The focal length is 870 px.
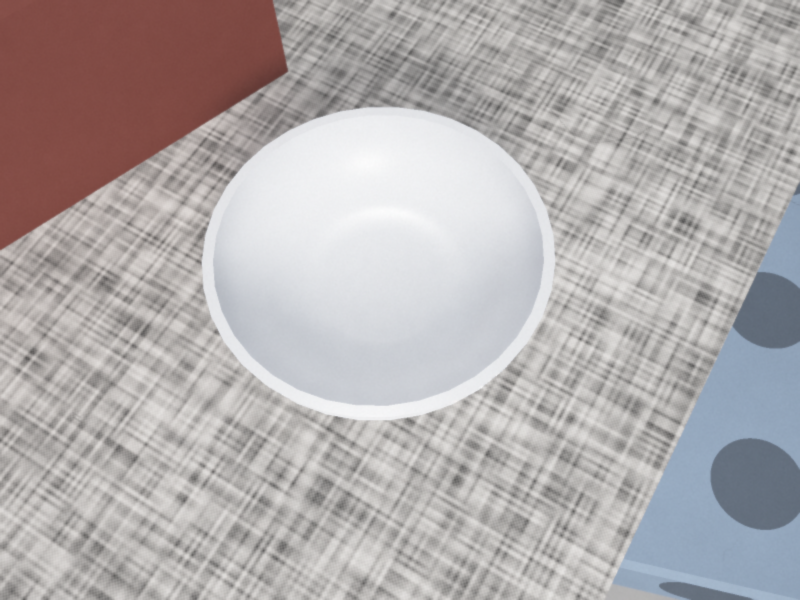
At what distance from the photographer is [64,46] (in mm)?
234

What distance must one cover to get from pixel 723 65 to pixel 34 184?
22.7 centimetres

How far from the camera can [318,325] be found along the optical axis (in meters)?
0.255

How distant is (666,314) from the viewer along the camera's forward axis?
0.844 ft

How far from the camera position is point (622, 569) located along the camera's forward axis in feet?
0.756

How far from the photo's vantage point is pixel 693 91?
0.292 meters

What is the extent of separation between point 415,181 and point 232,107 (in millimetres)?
73

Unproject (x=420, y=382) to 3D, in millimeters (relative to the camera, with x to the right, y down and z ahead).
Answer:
(6, 23, 242)

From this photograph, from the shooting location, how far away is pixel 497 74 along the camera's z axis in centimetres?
29.8

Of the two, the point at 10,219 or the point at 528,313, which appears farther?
the point at 10,219

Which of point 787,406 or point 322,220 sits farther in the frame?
point 322,220

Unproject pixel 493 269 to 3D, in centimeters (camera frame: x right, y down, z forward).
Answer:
(2.8, -0.9, 25.7)

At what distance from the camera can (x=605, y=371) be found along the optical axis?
0.250 meters

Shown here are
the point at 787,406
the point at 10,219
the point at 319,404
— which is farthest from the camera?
the point at 10,219

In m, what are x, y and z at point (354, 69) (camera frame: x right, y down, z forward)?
(-0.016, -0.080, 0.301)

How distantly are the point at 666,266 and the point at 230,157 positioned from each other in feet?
0.469

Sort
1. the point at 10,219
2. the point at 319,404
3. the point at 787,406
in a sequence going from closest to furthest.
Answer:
the point at 319,404
the point at 787,406
the point at 10,219

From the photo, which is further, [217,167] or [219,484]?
[217,167]

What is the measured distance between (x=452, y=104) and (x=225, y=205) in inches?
3.56

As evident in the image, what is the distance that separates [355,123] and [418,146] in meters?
0.020

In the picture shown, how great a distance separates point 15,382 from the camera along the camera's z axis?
254mm

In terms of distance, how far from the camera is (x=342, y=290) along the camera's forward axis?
260 mm

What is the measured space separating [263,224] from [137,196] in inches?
1.96
